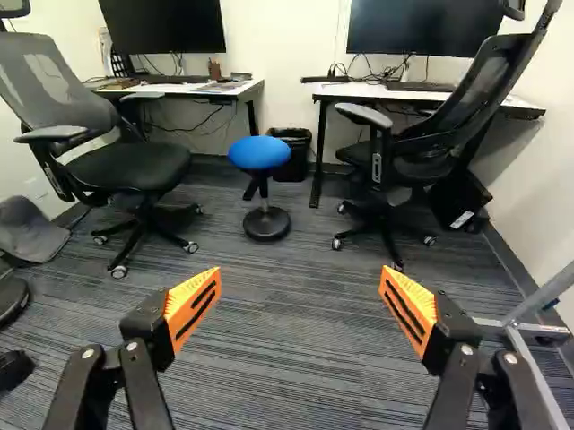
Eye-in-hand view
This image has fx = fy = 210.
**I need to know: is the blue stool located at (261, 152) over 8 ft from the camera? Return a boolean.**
false

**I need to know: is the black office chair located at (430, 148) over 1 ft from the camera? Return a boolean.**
true

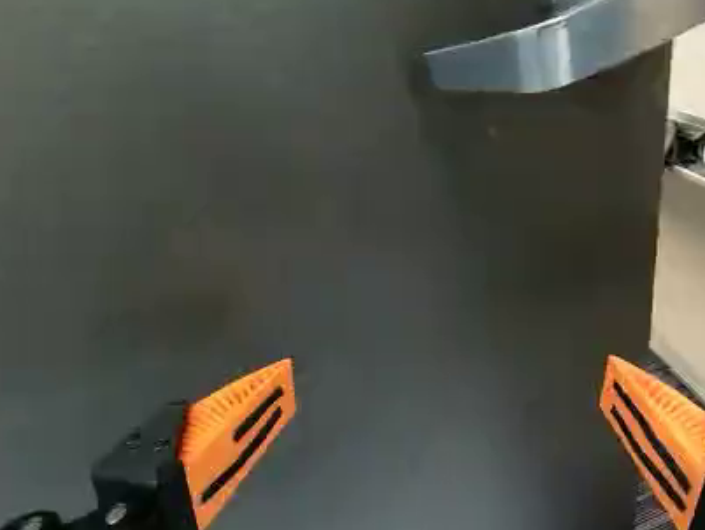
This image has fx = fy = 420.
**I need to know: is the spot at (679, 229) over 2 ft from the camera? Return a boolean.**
true

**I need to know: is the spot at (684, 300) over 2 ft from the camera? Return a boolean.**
true

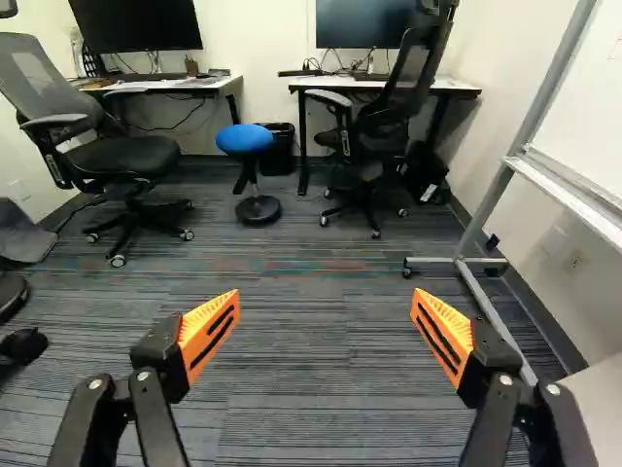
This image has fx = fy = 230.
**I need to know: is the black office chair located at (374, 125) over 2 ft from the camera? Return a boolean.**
true

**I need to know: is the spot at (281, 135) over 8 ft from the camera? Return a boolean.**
false

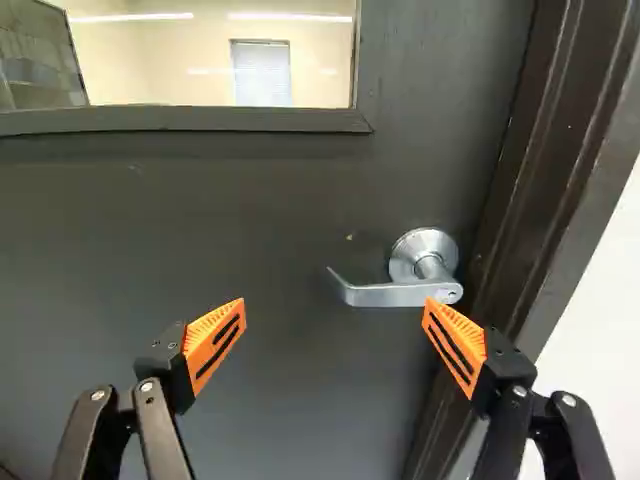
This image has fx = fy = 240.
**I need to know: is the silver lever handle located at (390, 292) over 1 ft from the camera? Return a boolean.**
false

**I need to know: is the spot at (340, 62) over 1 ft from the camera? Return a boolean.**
false

